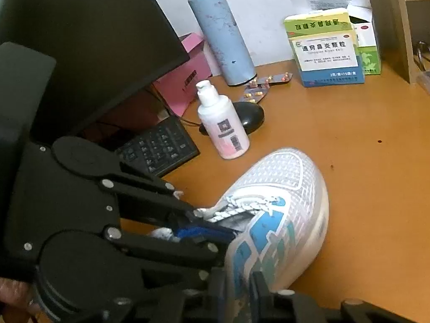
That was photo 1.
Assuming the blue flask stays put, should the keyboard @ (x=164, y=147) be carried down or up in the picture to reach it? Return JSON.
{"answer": "up"}
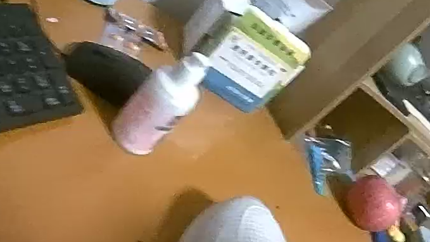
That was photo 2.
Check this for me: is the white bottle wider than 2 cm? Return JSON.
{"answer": true}
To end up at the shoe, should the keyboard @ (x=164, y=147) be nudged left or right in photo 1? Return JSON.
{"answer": "right"}
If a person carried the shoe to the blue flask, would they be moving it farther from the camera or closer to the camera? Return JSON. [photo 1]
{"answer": "farther"}
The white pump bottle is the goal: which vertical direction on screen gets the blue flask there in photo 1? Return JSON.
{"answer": "down"}
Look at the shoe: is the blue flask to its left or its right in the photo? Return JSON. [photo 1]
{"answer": "left"}
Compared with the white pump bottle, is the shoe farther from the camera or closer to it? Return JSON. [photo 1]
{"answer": "closer"}
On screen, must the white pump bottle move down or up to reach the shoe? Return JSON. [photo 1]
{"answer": "down"}
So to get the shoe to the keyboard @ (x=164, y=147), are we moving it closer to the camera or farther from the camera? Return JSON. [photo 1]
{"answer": "farther"}
